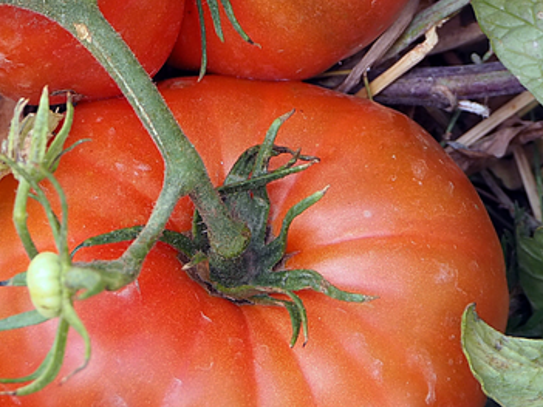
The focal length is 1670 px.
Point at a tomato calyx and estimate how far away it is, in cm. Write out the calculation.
Position in the image: (260, 240)
Edges: (273, 123), (291, 342)
Span in pixels = sqrt((291 - 273)^2 + (342 - 123)^2) = 220 px
Actual span ≈ 4.4 cm
Distance = focal length * actual span / span in pixels = 1670 * 4.4 / 220 = 33.4 cm
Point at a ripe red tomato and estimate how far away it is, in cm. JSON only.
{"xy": [232, 369], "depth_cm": 31.9}
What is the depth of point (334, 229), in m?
0.335
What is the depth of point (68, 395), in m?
0.316
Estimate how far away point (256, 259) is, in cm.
33.5
